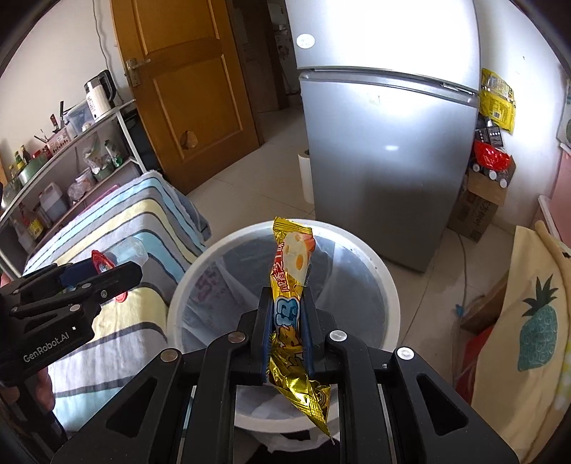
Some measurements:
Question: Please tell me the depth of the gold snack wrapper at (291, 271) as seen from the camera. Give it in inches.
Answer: 4.6

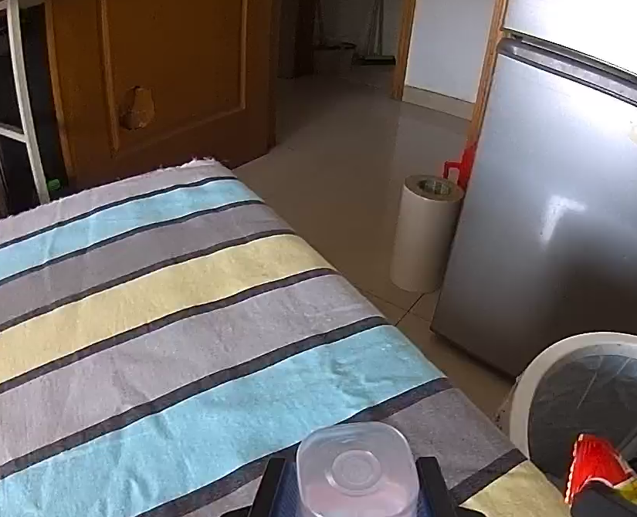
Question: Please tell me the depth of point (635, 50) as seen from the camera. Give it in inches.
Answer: 19.5

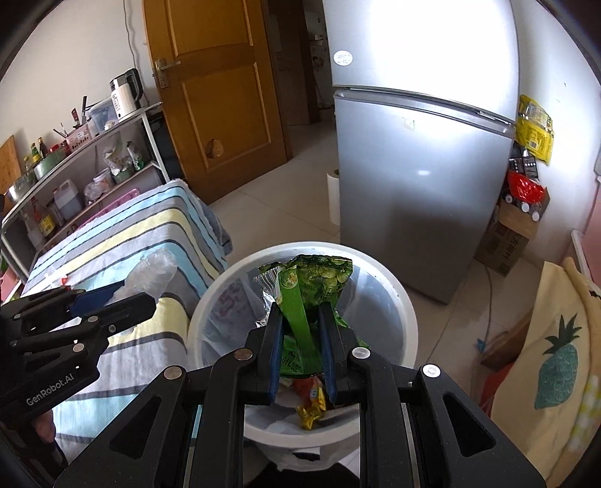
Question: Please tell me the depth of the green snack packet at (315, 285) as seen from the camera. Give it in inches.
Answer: 4.6

